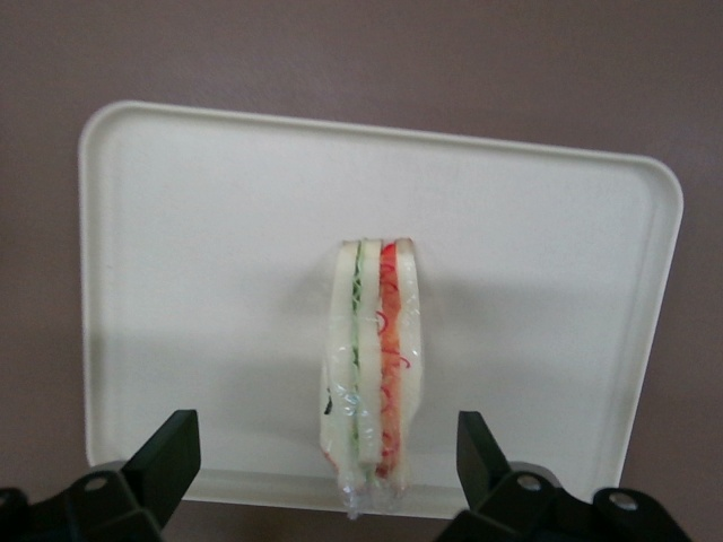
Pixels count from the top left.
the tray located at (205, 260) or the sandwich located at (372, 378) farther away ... tray
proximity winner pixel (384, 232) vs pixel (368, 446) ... pixel (368, 446)
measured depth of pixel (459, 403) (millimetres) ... 309
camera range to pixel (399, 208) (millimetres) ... 282
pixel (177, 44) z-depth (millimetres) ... 262
